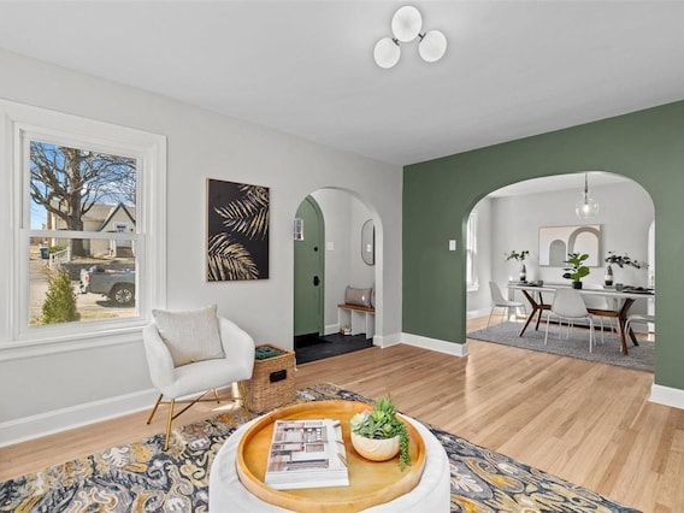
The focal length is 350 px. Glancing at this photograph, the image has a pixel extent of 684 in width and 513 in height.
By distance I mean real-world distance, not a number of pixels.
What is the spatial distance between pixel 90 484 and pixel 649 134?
191 inches

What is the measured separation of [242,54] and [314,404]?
2.25 m

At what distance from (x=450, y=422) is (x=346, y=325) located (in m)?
3.12

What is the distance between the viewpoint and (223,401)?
3.00 m

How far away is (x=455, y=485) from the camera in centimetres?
192

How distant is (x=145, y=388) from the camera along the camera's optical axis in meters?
2.95

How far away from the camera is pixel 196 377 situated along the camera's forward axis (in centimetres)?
243

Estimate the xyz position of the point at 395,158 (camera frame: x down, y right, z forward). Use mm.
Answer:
(-1332, 732, 4782)

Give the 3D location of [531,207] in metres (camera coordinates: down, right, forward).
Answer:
(-1.04, 4.05, 7.40)

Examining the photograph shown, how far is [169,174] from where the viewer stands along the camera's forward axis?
10.0ft

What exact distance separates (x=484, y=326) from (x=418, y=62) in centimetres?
515

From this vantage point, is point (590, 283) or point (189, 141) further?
point (590, 283)

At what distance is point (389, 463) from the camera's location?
1.40 metres

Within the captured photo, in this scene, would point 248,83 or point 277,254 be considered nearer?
point 248,83

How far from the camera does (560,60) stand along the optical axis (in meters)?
2.36

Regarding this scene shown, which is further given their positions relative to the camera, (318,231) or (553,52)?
(318,231)

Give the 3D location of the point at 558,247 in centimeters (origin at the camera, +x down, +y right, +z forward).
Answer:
(-18, 436, 698)

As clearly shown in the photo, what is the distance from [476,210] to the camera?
7.66 metres

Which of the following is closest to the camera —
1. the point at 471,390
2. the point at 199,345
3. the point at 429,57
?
the point at 429,57

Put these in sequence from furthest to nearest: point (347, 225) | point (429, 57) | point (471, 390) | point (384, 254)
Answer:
1. point (347, 225)
2. point (384, 254)
3. point (471, 390)
4. point (429, 57)

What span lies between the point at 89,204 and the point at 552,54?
347cm

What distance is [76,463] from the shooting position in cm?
217

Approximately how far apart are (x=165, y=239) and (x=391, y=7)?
240 centimetres
